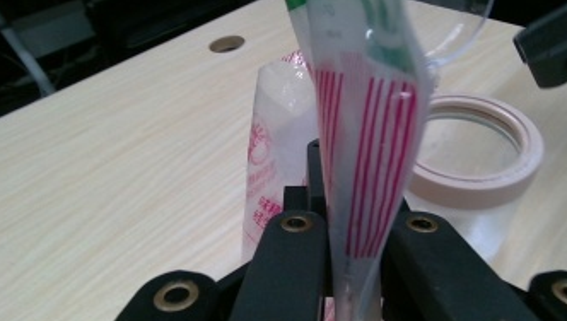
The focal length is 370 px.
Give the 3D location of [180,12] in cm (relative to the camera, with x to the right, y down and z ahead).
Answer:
(-31.5, -45.7, 118.2)

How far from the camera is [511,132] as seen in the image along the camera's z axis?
7.58 inches

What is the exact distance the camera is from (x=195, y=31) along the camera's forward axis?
1.849ft

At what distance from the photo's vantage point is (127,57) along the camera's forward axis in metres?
1.162

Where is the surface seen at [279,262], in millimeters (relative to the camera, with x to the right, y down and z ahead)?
(-1, 18, 66)

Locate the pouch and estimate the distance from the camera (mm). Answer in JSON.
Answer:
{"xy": [369, 149], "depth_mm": 64}

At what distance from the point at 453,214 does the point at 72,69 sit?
6.357ft

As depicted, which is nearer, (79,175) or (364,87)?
(364,87)

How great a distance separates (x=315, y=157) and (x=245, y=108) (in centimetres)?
30.2

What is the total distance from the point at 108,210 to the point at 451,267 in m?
0.315

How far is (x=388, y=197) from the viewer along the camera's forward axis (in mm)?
64

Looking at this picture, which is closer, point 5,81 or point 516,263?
point 516,263

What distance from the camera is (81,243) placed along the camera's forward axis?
0.991 feet

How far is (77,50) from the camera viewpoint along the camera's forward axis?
5.625 ft

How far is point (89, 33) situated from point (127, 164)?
1454 mm

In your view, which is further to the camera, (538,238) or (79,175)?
(79,175)

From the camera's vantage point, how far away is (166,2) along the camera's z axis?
1221 mm

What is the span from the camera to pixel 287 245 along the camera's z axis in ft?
0.234
